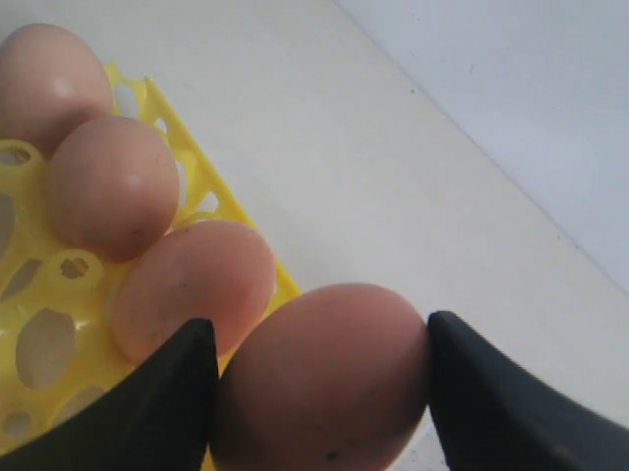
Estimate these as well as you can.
Note to self: check how much farther the surface at column 590, row 319 is from the camera than the surface at column 314, row 352. Round it.
=> 23 cm
How do the surface at column 61, row 256 and the brown egg located at column 320, row 373 compare, which is closer to the camera?
=> the brown egg located at column 320, row 373
What's the camera depth reading for the surface at column 600, row 285? Round it.
=> 36 cm
the camera and the surface at column 311, row 123 more than 10 cm apart? Write 1 for yes and 0 for no.
=> 1
distance camera the surface at column 506, row 214
Round it.
=> 36 cm
So how far away from us is the surface at column 32, row 80 in this picture? Round it.
=> 16 cm
How far is the brown egg located at column 320, row 373 to the surface at column 61, row 256? Round it.
=> 9 cm
